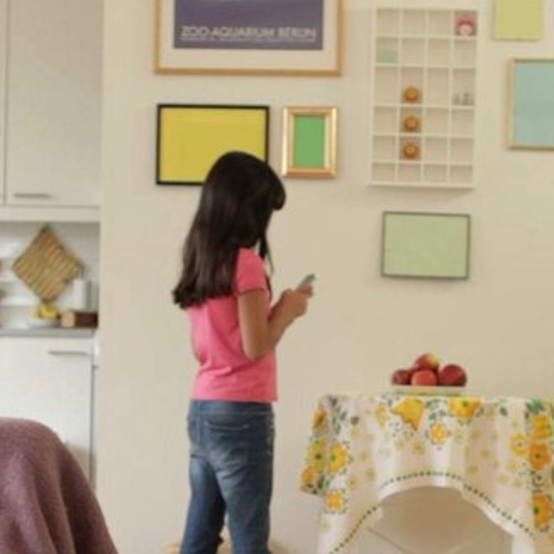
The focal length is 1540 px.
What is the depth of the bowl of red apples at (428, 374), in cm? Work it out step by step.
Edge pixels: (391, 373), (468, 377)
Physical size ≈ 21.3 cm
Size in pixels = √((468 - 391)² + (377 - 373)²) = 77 px
Depth = focal length × physical size / size in pixels = 1540 × 21.3 / 77 = 426.0 cm
